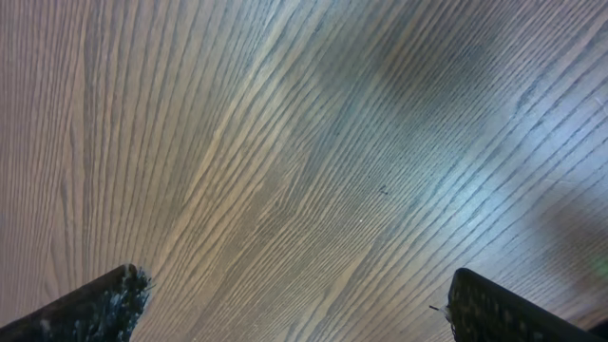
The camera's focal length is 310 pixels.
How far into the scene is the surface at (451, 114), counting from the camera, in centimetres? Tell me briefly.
The distance from the camera to the surface at (451, 114) is 21.4 centimetres.
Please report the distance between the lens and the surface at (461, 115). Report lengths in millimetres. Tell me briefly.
In camera coordinates, the surface at (461, 115) has a depth of 213 millimetres.
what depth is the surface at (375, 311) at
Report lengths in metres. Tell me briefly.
In this image, the depth of the surface at (375, 311) is roughly 0.313 metres.
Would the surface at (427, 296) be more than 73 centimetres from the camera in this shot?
no
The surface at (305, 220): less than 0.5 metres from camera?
yes
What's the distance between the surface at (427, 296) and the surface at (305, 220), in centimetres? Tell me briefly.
Straight-line distance, the surface at (427, 296) to the surface at (305, 220): 14.0 centimetres.
